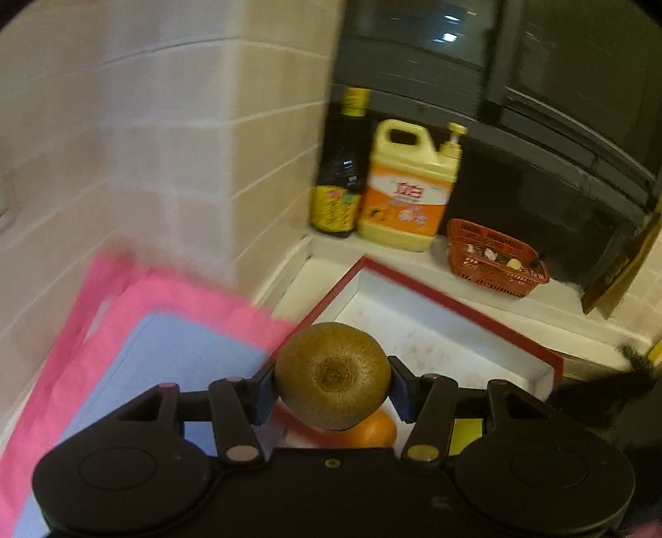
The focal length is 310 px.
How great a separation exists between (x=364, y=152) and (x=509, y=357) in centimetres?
39.2

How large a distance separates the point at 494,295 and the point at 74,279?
2.234 feet

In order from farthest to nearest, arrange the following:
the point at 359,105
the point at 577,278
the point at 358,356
the point at 577,278
the point at 359,105
the point at 358,356

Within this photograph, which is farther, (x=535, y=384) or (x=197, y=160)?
(x=535, y=384)

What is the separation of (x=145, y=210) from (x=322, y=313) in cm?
25.0

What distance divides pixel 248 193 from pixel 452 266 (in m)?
0.387

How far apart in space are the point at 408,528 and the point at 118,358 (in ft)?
1.264

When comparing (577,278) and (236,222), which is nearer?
(236,222)

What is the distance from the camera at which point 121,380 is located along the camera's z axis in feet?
0.947

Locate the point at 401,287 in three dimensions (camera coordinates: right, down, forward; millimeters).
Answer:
(89, 0, 396)

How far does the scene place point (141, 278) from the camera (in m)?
0.346

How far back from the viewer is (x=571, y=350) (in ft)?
1.597

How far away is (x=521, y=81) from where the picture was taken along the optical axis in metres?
0.355

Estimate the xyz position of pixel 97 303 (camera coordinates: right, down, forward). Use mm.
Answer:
(-306, 21, 316)

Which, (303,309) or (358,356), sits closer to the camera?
(358,356)

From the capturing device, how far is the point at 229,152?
251 millimetres

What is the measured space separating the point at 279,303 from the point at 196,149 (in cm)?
27.8

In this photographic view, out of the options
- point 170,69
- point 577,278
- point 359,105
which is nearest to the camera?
point 170,69

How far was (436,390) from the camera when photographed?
0.299 feet

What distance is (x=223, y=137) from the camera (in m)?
0.239

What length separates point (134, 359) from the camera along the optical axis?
1.021 ft

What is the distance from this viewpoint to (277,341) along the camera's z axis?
365mm

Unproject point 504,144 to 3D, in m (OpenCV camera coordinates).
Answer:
(0.298, -0.250, 0.435)
